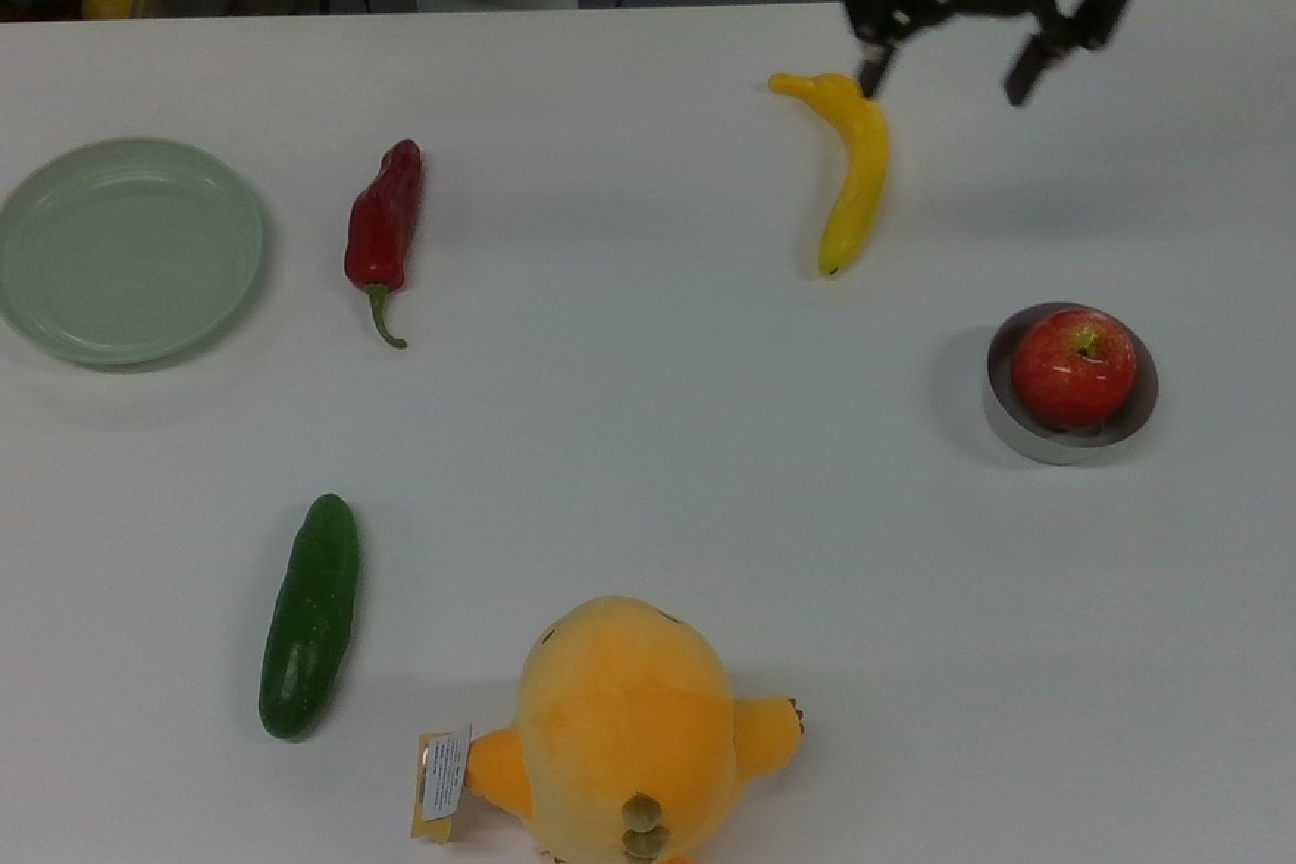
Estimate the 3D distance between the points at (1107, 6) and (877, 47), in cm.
12.2
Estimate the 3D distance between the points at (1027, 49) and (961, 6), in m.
0.082
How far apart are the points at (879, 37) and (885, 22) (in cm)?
0.8
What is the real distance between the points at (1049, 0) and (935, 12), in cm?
6.2
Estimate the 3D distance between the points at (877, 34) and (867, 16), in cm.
2.0
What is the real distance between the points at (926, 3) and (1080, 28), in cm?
10.2
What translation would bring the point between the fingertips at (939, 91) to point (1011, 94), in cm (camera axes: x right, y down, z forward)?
4.3, 0.0, 0.4
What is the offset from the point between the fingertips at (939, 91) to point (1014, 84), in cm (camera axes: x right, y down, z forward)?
4.4, -0.5, 0.2
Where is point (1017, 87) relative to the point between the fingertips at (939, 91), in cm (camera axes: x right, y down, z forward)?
4.5, -0.2, -0.1
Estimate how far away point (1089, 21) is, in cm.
71.6
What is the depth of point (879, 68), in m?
0.721
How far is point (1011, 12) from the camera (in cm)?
70.0
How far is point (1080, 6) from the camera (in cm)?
72.6
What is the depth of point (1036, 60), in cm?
73.6
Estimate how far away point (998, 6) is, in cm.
69.5
